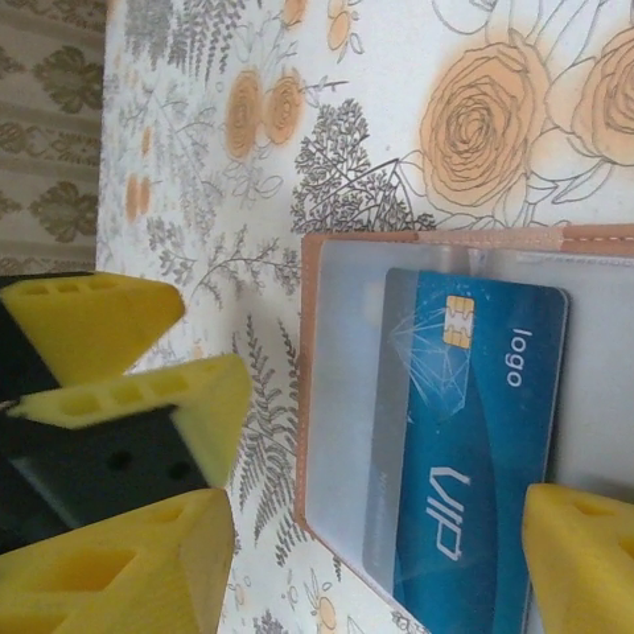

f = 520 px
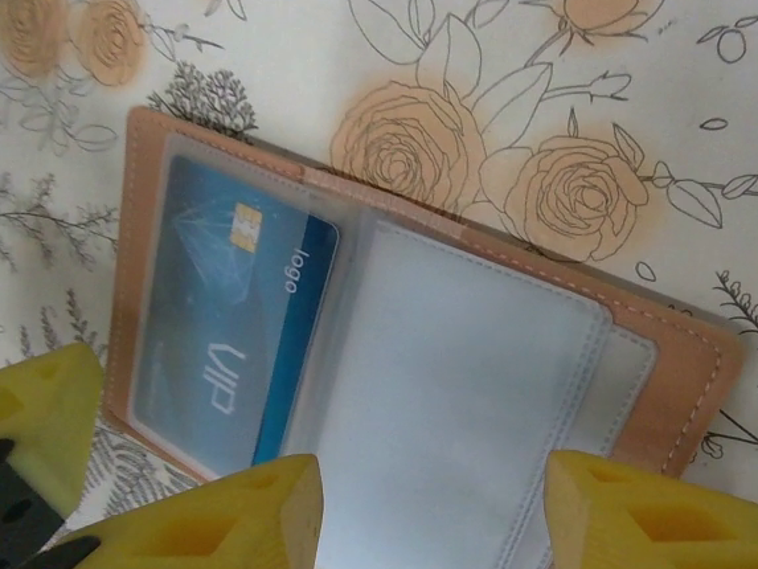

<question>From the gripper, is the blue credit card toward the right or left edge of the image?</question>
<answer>Left</answer>
